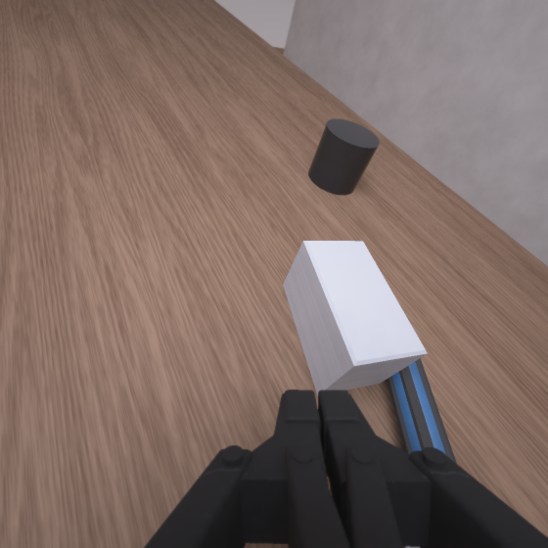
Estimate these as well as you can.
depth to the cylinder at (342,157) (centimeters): 24
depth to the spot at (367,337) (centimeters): 12
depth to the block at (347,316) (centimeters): 13
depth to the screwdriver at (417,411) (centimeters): 13
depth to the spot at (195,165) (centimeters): 24
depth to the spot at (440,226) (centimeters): 28
